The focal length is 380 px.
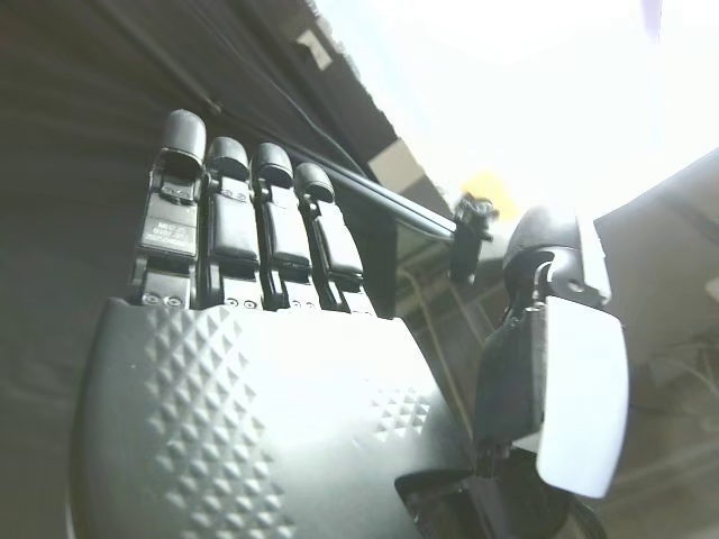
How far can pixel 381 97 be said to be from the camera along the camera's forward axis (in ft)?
1.526

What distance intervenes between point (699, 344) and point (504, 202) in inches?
72.79

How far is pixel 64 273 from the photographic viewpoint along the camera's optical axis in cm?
40.6

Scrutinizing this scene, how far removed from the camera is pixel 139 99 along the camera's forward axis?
498 millimetres

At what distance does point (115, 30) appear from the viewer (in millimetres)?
459

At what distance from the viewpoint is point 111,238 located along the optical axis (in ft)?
1.500

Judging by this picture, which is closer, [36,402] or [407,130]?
[36,402]

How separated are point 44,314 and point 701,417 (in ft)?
7.428

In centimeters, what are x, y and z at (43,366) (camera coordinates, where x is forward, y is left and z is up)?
(37.0, 33.4, -7.2)

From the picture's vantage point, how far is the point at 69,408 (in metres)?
0.380

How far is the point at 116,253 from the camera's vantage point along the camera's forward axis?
18.10 inches

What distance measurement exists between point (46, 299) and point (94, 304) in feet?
0.156

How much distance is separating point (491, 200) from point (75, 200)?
472mm

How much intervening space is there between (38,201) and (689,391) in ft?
7.429

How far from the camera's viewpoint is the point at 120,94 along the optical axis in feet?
1.576

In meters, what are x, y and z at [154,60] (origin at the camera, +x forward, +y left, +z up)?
(0.487, 0.289, 0.316)

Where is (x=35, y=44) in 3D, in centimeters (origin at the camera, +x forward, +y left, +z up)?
(41.1, 38.8, 29.2)

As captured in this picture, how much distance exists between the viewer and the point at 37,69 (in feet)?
1.352

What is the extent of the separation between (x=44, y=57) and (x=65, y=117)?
69 millimetres
